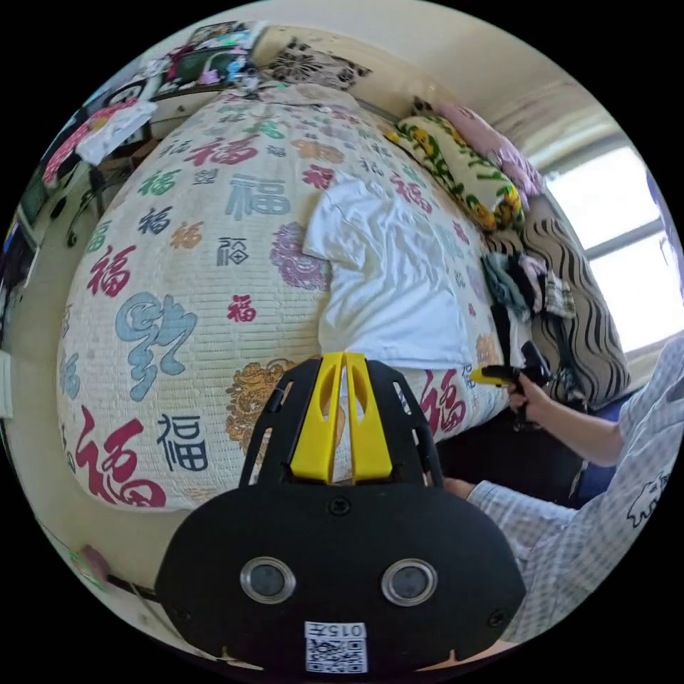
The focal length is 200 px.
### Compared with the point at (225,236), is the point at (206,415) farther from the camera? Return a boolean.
False

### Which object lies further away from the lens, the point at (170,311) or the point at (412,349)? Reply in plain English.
Ranking the point at (170,311) and the point at (412,349) by depth, the farther comes out as the point at (412,349).

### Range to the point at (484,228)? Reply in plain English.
In camera coordinates, the point at (484,228) has a depth of 101.5 centimeters.

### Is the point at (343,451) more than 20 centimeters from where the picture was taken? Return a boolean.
True

